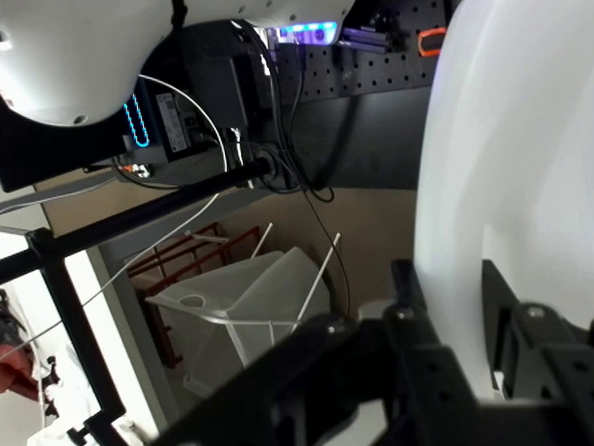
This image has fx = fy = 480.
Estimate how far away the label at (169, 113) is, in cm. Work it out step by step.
True span ≈ 10.0 cm
Edges: (163, 93), (180, 150)
Span in the image = √((180 − 163)² + (150 − 93)²) = 59 px
Distance = focal length × true span ÷ span in the image = 480 × 10.0 ÷ 59 = 81.4 cm
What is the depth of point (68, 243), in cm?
59.9
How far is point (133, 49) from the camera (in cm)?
41.2
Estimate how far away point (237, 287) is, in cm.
165.7
